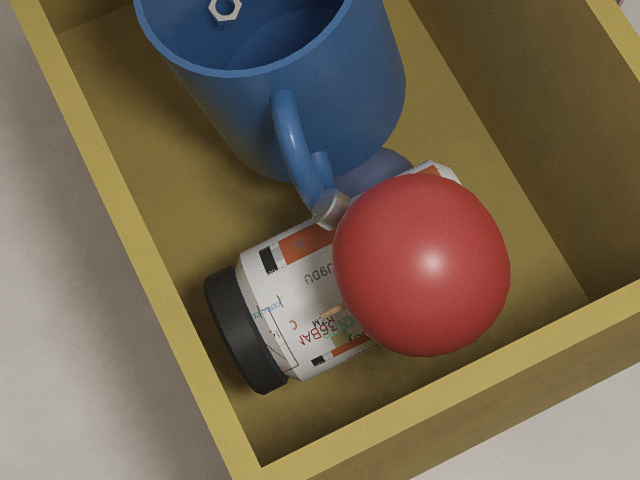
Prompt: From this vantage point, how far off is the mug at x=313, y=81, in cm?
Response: Estimated at 43.1 centimeters.

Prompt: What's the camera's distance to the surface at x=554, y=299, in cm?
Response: About 55.3 centimeters.

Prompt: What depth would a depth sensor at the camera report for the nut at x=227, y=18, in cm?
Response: Around 49.4 centimeters.

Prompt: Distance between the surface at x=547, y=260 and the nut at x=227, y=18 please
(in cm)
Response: They're about 19.8 centimeters apart.

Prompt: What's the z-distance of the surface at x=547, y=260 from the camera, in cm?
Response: 55.9 centimeters, roughly.

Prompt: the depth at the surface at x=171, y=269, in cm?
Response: That's 55.9 centimeters.

